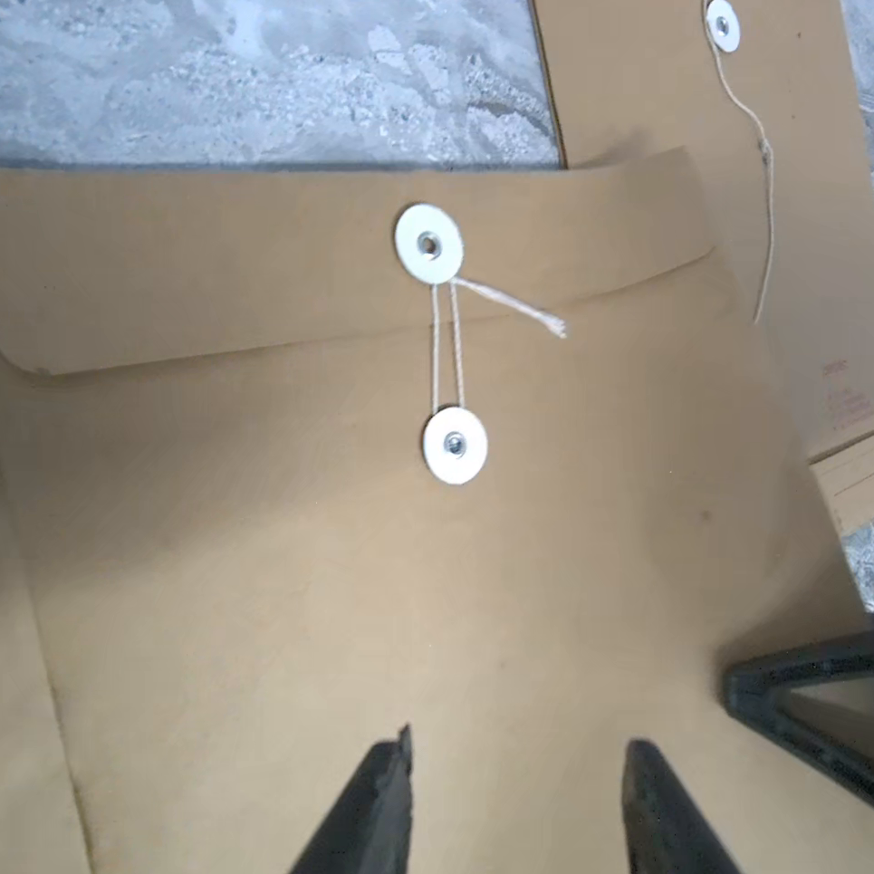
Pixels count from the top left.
Should the end effector go left or right so it's aligned with the brown kraft-paper file bag @ (285, 597)? left
Checking: how far is the brown kraft-paper file bag @ (285, 597) from my camera right now? 176 millimetres
